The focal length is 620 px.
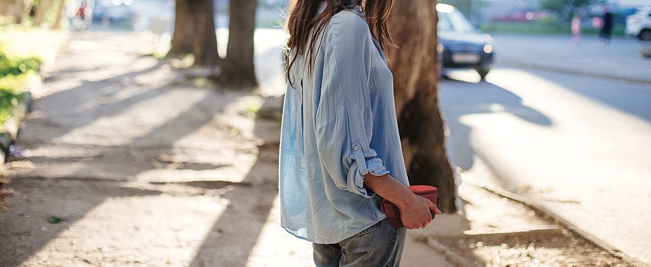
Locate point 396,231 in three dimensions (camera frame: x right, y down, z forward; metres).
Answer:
(0.23, 0.31, 2.01)

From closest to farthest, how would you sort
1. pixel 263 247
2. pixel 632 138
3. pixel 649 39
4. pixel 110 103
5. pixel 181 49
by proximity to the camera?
pixel 263 247 → pixel 632 138 → pixel 110 103 → pixel 181 49 → pixel 649 39

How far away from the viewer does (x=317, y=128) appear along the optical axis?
6.22ft

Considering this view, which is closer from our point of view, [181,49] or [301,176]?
[301,176]

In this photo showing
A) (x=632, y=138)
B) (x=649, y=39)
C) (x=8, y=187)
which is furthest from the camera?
(x=649, y=39)

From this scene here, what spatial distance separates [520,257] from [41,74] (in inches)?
418

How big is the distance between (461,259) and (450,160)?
1.54 m

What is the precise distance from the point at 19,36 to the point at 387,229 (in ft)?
68.3

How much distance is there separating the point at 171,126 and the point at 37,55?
7.81 meters

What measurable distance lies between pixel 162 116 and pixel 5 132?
2.83 meters

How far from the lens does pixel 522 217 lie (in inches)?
189

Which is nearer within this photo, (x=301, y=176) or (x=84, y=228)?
(x=301, y=176)

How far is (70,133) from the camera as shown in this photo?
22.9ft

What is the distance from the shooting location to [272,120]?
878cm

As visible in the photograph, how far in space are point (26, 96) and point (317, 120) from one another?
770 cm

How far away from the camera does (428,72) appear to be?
4867 mm

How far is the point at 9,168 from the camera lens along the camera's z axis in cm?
524

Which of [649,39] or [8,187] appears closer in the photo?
[8,187]

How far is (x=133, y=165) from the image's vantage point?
5852mm

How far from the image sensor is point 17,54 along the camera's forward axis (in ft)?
46.0

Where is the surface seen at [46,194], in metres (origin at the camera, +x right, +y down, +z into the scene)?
(-2.10, 0.46, 4.70)

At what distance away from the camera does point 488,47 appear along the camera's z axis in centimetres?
1433

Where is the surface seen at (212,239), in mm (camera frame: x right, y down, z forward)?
(-744, 697, 4102)
